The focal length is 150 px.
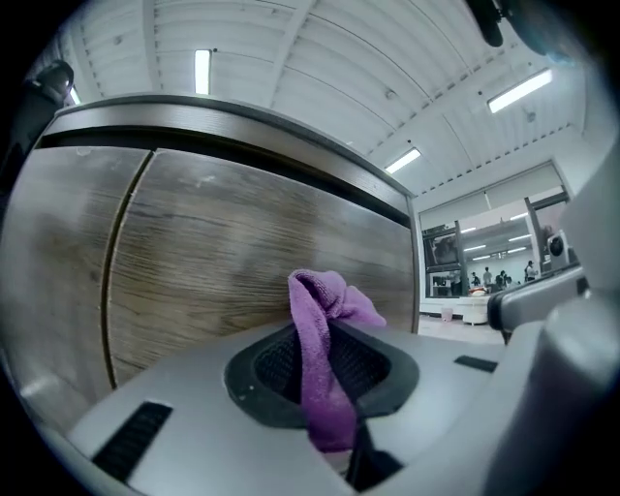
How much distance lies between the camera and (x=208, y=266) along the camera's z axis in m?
0.101

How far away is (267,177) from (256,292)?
11.0cm

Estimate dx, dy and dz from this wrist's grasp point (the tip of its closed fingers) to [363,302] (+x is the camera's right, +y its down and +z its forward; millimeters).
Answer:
(38, -4, 12)

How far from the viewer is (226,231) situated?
0.367 feet

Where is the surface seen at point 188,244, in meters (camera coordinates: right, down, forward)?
(-0.099, -0.002, 0.097)

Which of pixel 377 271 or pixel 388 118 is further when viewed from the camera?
pixel 388 118

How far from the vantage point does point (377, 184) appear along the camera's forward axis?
21.0 cm

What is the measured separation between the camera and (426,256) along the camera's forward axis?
10.089ft

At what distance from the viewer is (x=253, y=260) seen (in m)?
0.118

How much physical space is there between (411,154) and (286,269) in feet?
8.860

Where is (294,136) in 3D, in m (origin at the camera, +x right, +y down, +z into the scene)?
(-0.023, -0.139, 0.156)

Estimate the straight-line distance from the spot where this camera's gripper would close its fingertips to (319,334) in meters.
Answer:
0.022

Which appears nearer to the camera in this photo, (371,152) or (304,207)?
(304,207)

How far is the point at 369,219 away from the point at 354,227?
0.033 metres

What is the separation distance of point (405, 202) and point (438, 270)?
12.498 feet

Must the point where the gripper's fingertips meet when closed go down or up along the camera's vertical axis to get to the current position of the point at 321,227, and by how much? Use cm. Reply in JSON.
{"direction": "up", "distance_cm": 7.4}

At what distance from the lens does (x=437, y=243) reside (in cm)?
288.3

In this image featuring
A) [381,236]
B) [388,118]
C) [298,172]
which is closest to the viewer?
[298,172]

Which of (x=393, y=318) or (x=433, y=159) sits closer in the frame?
(x=393, y=318)

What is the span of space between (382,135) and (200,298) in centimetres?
286.5

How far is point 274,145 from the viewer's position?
0.141m

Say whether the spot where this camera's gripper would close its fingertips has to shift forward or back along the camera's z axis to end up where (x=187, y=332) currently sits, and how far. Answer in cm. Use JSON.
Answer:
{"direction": "back", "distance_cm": 2.7}

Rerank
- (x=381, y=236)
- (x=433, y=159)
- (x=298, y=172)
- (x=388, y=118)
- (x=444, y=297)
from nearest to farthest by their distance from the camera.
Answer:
1. (x=298, y=172)
2. (x=381, y=236)
3. (x=388, y=118)
4. (x=433, y=159)
5. (x=444, y=297)

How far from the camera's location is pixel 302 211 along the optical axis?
0.147 m

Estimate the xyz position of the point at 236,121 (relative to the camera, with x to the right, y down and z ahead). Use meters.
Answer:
(-0.087, -0.144, 0.126)

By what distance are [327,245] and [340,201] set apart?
59 mm

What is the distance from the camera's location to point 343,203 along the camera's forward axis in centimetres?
17.2
